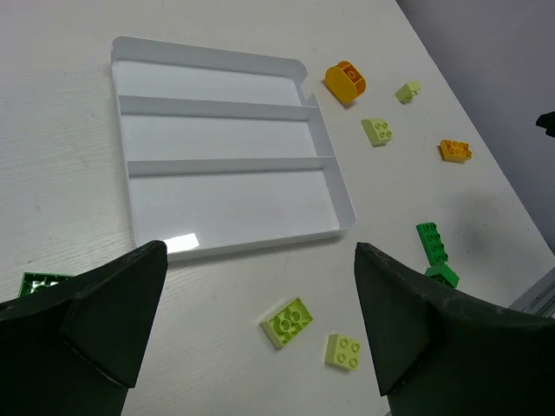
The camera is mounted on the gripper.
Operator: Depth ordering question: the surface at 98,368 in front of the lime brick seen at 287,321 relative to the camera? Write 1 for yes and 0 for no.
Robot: 1
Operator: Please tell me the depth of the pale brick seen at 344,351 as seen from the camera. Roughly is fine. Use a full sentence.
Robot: The camera depth at the pale brick seen at 344,351 is 38 cm.
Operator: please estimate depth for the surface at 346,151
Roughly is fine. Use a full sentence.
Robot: The surface at 346,151 lies at roughly 52 cm from the camera.
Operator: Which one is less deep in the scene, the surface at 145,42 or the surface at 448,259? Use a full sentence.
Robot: The surface at 145,42 and the surface at 448,259 differ in depth, and the closer of them is the surface at 145,42.
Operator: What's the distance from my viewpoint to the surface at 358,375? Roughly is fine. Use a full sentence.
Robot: The distance from the camera to the surface at 358,375 is 39 cm.
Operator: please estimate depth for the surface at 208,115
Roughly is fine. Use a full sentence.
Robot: In this image, the depth of the surface at 208,115 is roughly 44 cm.
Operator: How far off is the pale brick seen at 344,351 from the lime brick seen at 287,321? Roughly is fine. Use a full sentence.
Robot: The segment joining the lime brick seen at 287,321 and the pale brick seen at 344,351 has a length of 8 cm.
